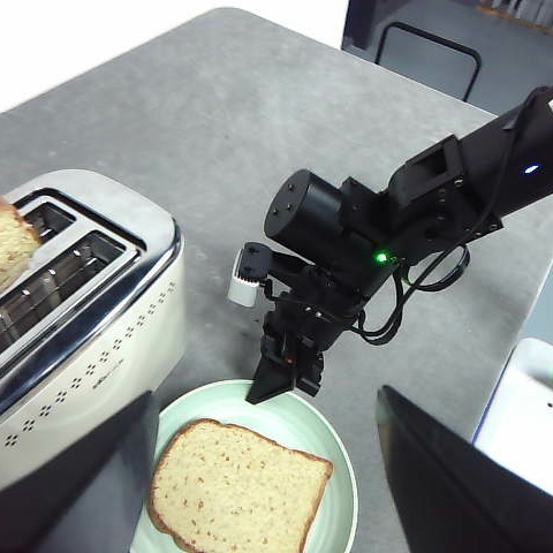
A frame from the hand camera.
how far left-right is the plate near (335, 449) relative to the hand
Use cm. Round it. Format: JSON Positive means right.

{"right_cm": 6}

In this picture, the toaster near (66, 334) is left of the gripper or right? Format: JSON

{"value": "left"}

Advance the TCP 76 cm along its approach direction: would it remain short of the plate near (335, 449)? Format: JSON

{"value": false}

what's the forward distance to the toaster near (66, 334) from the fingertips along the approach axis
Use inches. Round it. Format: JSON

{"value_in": 9}

